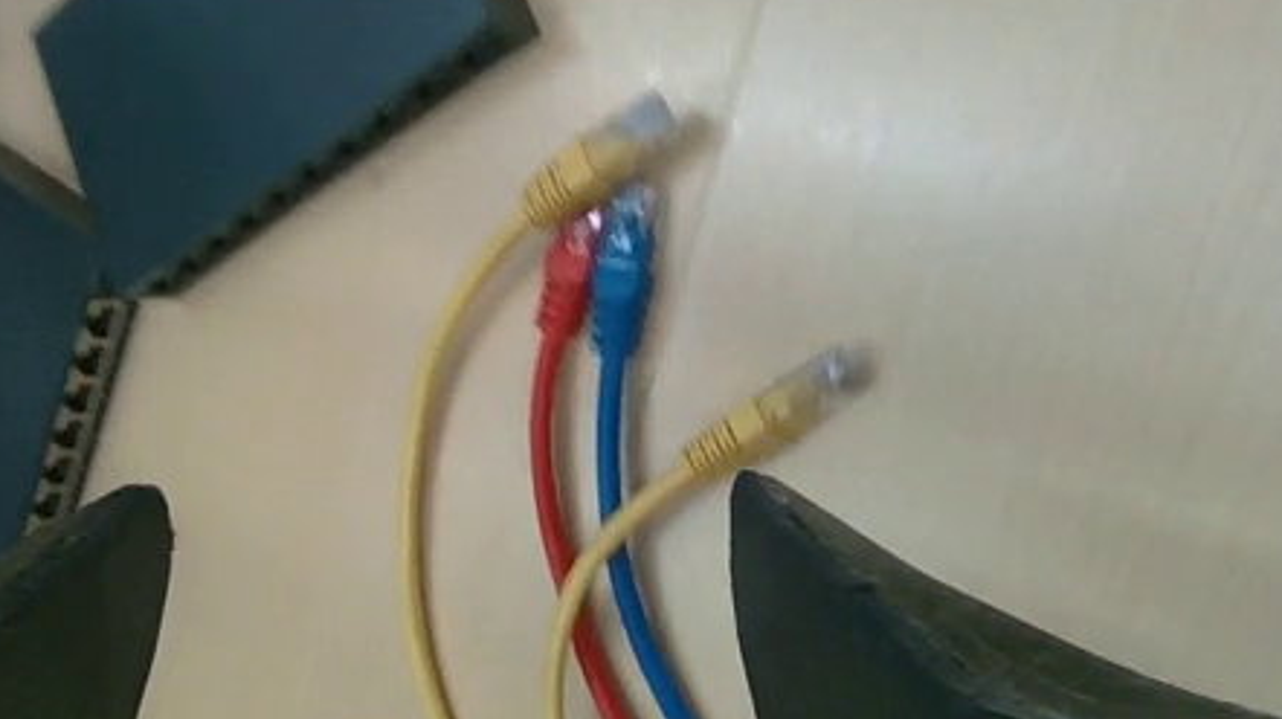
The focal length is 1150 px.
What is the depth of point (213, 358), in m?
0.371
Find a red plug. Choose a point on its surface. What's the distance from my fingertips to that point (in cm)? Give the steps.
Where the fingertips would meet: at (446, 508), depth ≈ 14.9 cm
Red plug: at (575, 247), depth ≈ 28.4 cm
Forward = object depth - fingertip depth = 28.4 - 14.9 = 13.5 cm
Right of the fingertips ≈ 2.7 cm
Down from the fingertips ≈ -4.7 cm
Distance = √(forward² + right² + down²) = √(13.5² + 2.7² + (-4.7)²) = 14.5 cm
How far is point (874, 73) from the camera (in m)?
0.253
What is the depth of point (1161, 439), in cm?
22.4
